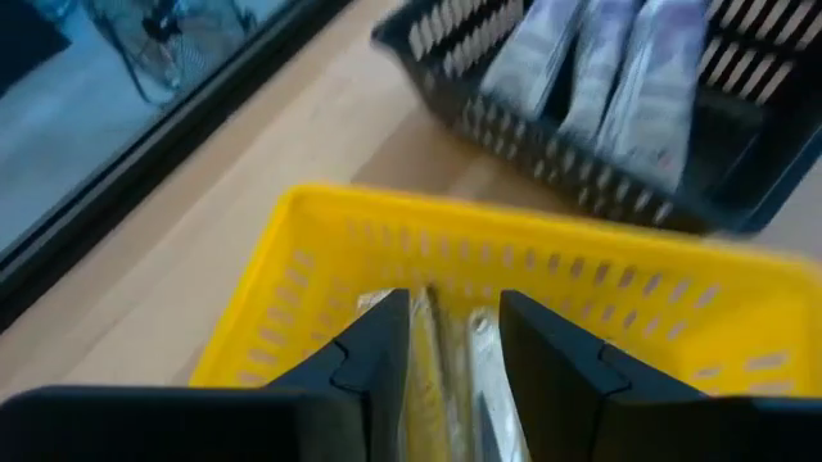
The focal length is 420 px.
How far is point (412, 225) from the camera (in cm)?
13.2
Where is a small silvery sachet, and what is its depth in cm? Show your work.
Position in the image: (646, 123)
Edges: (622, 74), (694, 97)
Apparent size = sqrt((694 - 622)^2 + (97 - 74)^2) = 76 px
Physical size ≈ 2.8 cm
Distance from the camera = focal length * physical size / apparent size = 420 * 2.8 / 76 = 15.5 cm
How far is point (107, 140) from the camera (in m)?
1.507
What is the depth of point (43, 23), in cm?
180.9
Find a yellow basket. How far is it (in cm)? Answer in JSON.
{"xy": [707, 307], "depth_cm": 11.7}
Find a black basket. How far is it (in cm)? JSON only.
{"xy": [754, 132], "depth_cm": 17.5}
